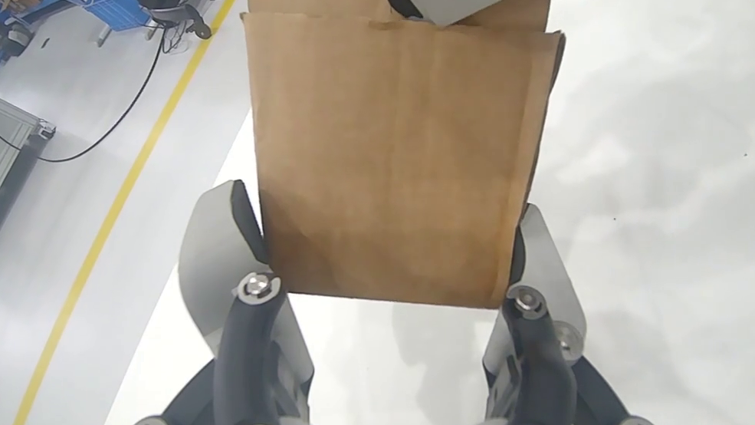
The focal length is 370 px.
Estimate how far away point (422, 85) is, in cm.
9.8
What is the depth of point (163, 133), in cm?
167.6
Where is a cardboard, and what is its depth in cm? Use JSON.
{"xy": [396, 135], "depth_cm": 10.2}
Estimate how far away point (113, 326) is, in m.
1.322
